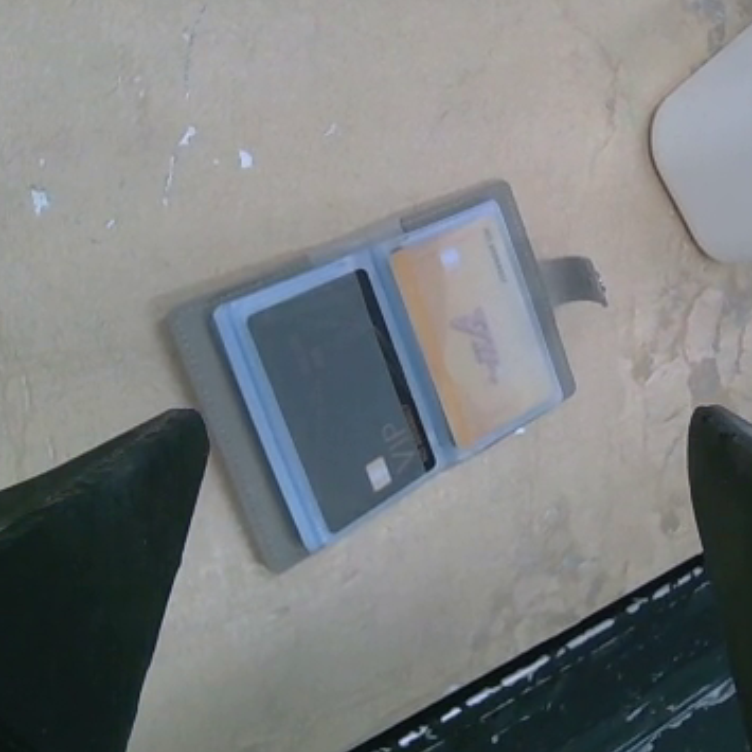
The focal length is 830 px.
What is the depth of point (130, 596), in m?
0.115
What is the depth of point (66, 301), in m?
0.269
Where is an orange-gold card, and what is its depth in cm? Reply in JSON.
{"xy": [458, 278], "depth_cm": 34.1}
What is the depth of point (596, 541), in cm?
39.1
